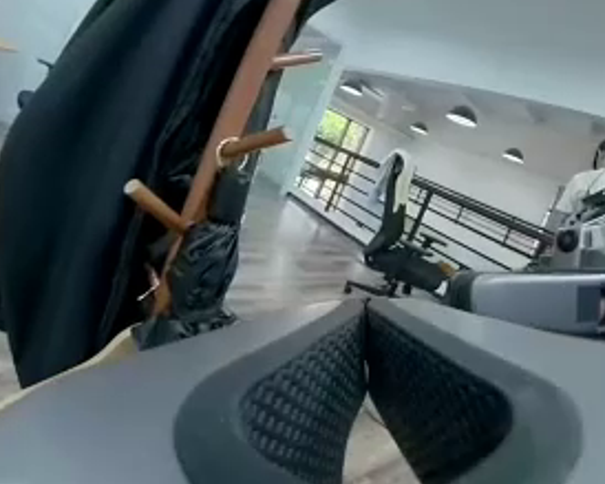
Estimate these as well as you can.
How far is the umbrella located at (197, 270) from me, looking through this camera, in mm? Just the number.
343
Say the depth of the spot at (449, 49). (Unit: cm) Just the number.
324.2
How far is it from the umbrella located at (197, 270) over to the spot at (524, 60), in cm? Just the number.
381.7
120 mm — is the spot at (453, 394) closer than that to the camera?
yes
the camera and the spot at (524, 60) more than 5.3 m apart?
no
